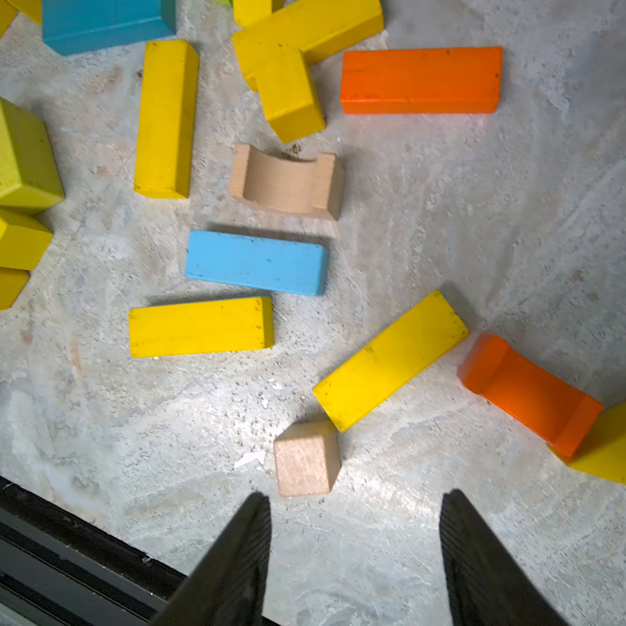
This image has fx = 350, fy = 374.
1. Pick right or left: where is the orange block near x=558, y=411 relative to the long yellow block near x=419, y=337 in the photo?
(A) right
(B) left
(A)
2. In this photo, is the gripper on the left or the right side of the yellow bar near x=162, y=140?
(A) right
(B) left
(A)
3. In the displayed image, does the long yellow block near x=419, y=337 lie down or up relative to the yellow bar near x=162, y=140?
(A) up
(B) down
(B)
4. Does the yellow bar near x=162, y=140 need to move down or up in the image so that it reaches the orange block near x=558, y=411?
(A) down
(B) up
(A)
